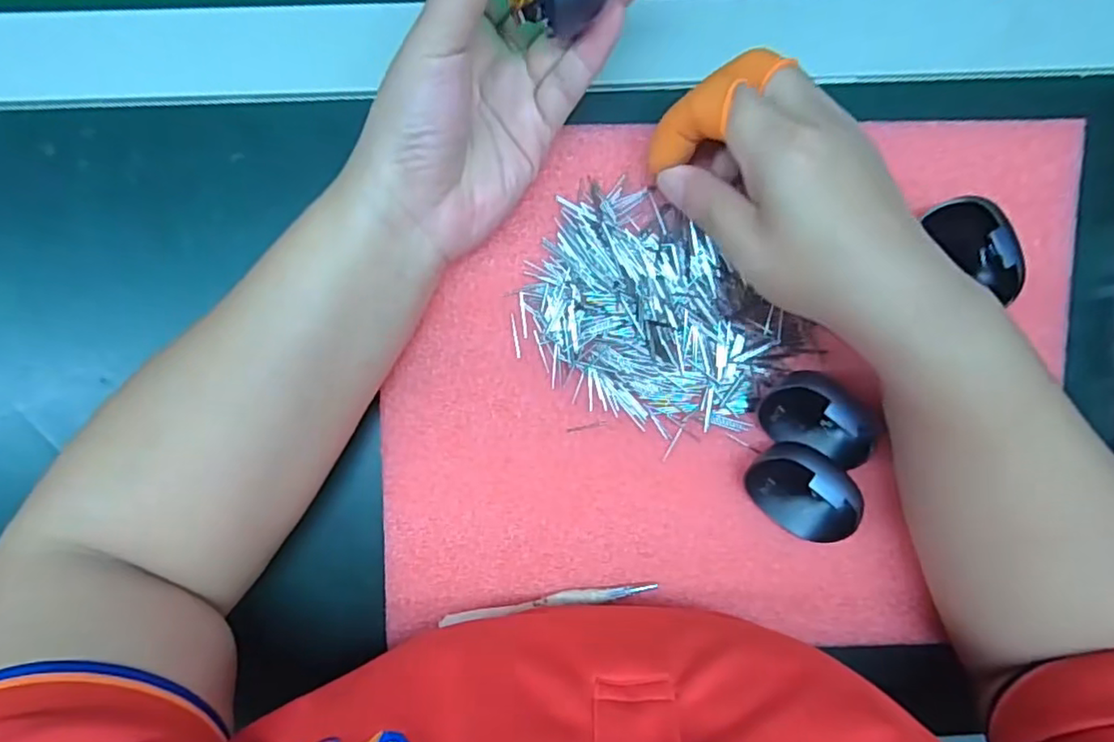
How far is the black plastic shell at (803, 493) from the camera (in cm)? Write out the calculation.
Endpoints: (757, 456), (854, 532)
Physical size ≈ 6.0 cm
Apparent size = sqrt((854 - 757)^2 + (532 - 456)^2) = 123 px
Focal length ≈ 620 px
Depth = focal length * physical size / apparent size = 620 * 6.0 / 123 = 30.2 cm
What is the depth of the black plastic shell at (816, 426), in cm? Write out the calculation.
Endpoints: (762, 399), (875, 442)
Physical size ≈ 5.8 cm
Apparent size = sqrt((875 - 762)^2 + (442 - 399)^2) = 121 px
Depth = focal length * physical size / apparent size = 620 * 5.8 / 121 = 29.7 cm
